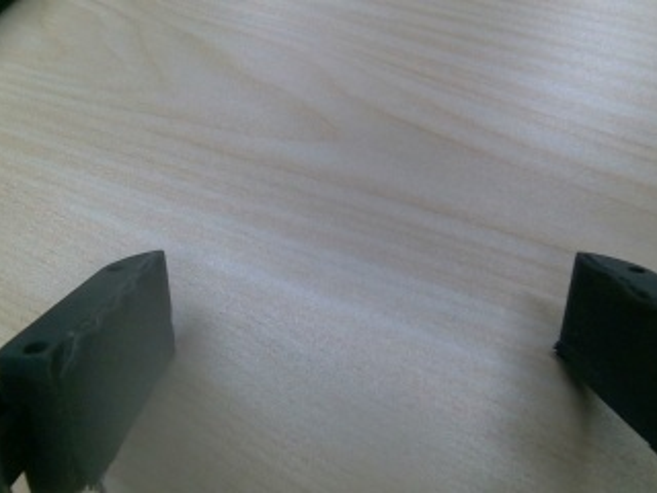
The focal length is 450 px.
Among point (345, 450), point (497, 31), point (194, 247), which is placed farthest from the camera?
point (497, 31)

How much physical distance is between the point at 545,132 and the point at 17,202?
0.494 feet

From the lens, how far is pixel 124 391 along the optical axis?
0.070 metres

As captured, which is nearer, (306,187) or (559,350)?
(559,350)

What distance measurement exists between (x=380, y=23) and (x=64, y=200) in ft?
0.378

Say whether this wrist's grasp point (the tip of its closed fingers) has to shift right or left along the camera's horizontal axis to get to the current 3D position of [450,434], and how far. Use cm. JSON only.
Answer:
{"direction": "right", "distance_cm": 1.7}

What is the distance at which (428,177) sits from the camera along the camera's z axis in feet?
0.408

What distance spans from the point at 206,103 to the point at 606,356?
0.122m

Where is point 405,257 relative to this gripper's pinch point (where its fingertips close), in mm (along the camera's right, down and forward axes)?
(11, -4, 1)

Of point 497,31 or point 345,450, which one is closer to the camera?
point 345,450

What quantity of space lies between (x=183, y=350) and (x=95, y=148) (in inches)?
2.66

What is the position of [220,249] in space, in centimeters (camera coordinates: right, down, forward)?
(-2.7, 0.1, 11.4)

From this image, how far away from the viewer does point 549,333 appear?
0.104 metres

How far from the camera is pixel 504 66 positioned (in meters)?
0.144

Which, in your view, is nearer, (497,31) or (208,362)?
(208,362)

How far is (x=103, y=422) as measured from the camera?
63 millimetres

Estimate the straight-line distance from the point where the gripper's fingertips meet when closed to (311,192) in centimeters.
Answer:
2.7

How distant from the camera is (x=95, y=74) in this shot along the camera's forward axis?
0.142 meters

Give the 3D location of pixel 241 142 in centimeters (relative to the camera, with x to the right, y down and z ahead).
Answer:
(-2.5, -3.0, 13.0)

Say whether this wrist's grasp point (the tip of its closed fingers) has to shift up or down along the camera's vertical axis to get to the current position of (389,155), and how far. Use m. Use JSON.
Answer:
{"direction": "up", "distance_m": 0.033}

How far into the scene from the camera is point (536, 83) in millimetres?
141

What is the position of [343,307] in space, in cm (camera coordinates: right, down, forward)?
(0.4, 1.4, 10.7)

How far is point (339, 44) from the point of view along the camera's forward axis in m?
0.149

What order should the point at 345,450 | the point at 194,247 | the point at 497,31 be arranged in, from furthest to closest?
the point at 497,31
the point at 194,247
the point at 345,450

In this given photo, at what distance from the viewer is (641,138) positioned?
13.1 centimetres

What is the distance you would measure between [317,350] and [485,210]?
0.191 ft

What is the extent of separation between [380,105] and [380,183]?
29mm
